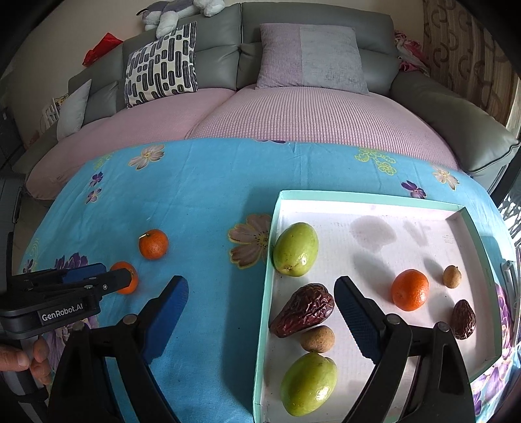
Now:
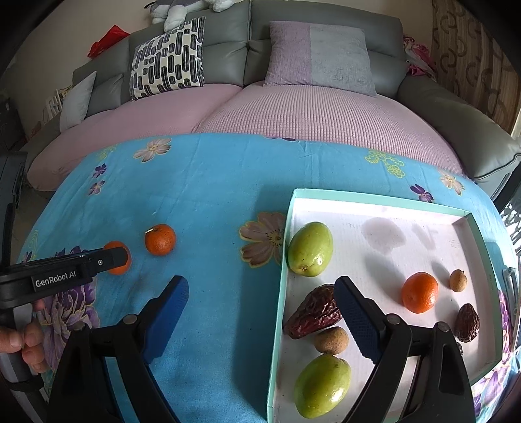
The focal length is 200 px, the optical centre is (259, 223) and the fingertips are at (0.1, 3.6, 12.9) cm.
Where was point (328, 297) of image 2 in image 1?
[312, 296]
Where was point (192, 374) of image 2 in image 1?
[185, 372]
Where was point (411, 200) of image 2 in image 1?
[402, 197]
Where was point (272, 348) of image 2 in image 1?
[257, 347]
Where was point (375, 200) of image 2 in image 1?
[364, 199]
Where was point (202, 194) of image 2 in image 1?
[194, 198]
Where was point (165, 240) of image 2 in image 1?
[158, 245]
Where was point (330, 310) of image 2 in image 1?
[314, 309]
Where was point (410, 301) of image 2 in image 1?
[399, 298]
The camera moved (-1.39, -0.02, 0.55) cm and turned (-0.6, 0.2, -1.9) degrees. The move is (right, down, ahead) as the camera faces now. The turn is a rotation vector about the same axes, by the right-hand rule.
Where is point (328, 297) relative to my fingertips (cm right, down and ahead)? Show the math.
Same point in image 1: (312, 296)
Lens distortion: too large to triangulate
Depth ≈ 13.6 cm
Right of the camera ≈ 5.2 cm
Down from the camera ≈ 5.6 cm
From the fingertips = (right, down, depth) - fingertips = (5.2, 5.6, 13.6) - (0.1, 3.6, 12.9) = (5.1, 2.0, 0.7) cm
Between the fingers? no
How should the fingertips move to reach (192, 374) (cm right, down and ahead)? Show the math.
Same point in image 1: (185, 372)
Lens distortion: too large to triangulate
Depth ≈ 12.6 cm
Right of the camera ≈ -5.6 cm
Down from the camera ≈ 12.7 cm
From the fingertips = (right, down, depth) - fingertips = (-5.6, 12.7, 12.6) - (0.1, 3.6, 12.9) = (-5.7, 9.1, -0.3) cm
Between the fingers? no
